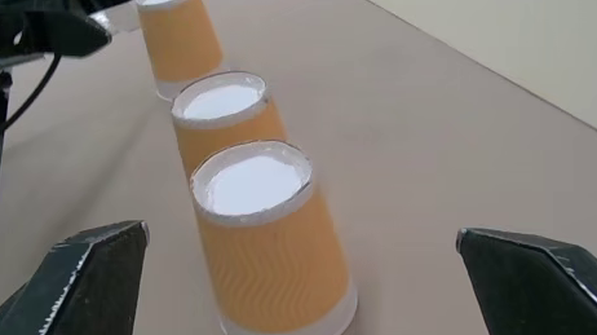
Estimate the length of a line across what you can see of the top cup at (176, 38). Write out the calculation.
True size ~ 5.9 cm
Endpoints: (146, 46), (213, 30)
Size in the image = sqrt((213 - 146)**2 + (46 - 30)**2) = 69 px
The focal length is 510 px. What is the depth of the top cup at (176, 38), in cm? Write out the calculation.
Distance = focal length * true size / size in the image = 510 * 5.9 / 69 = 43.6 cm
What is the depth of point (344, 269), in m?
0.235
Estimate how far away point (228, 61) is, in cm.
49.9
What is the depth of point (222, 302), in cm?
23.0
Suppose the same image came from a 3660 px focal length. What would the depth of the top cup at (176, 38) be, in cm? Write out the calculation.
Distance = focal length * true size / size in the image = 3660 * 5.9 / 69 = 313.0 cm
